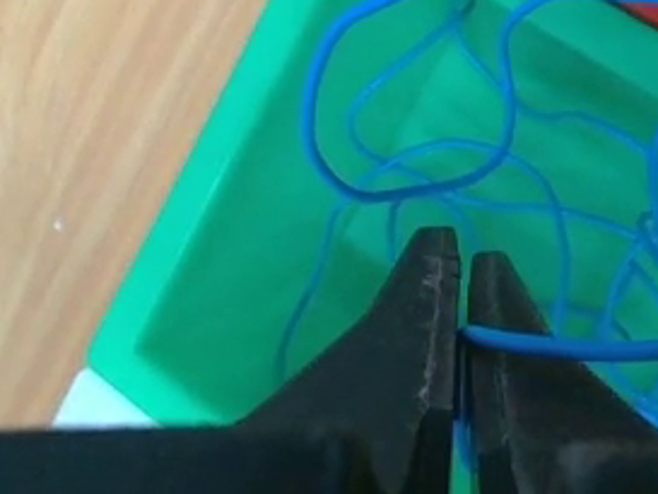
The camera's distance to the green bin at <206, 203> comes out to 9 inches.
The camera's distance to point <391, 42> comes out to 9 inches.
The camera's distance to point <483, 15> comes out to 10 inches.
